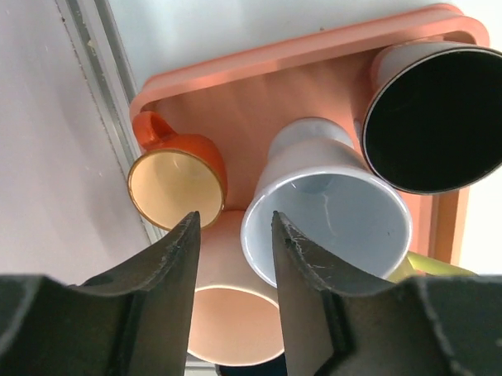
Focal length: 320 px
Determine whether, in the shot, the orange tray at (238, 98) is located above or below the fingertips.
Above.
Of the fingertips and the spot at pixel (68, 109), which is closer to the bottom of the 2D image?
The fingertips.
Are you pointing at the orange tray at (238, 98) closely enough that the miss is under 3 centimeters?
Yes.
